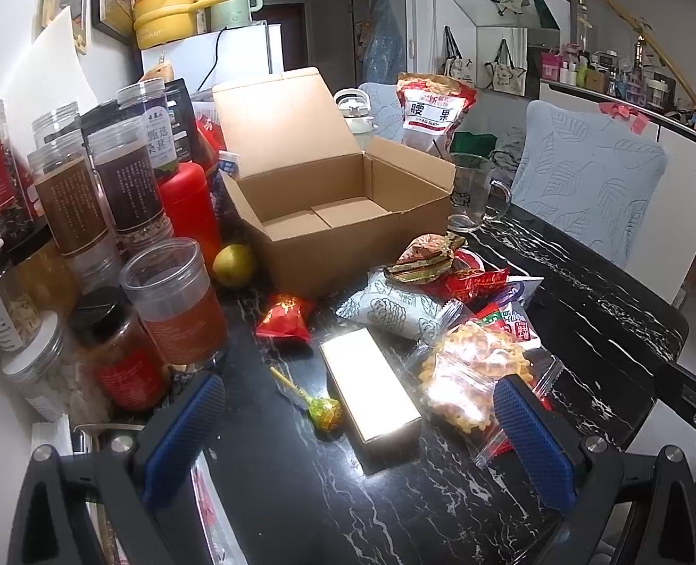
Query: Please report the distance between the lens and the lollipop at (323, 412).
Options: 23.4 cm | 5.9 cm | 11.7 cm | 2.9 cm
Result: 23.4 cm
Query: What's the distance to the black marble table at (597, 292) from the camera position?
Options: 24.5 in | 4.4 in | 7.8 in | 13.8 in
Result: 13.8 in
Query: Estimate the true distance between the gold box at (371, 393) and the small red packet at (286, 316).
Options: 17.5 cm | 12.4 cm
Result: 12.4 cm
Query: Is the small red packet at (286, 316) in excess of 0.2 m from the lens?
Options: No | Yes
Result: Yes
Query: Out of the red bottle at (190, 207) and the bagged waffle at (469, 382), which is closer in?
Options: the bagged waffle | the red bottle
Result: the bagged waffle
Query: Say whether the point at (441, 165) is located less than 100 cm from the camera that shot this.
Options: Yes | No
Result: Yes
